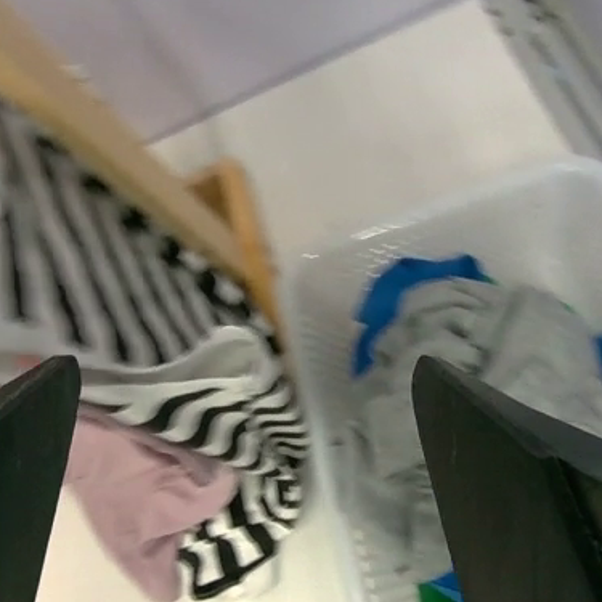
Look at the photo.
* **end effector to the white basket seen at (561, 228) axial:** 278 mm
* **fingertips to the grey garment seen at (514, 337):** 287 mm
* **lateral move to align with the white basket:** 252 mm to the right
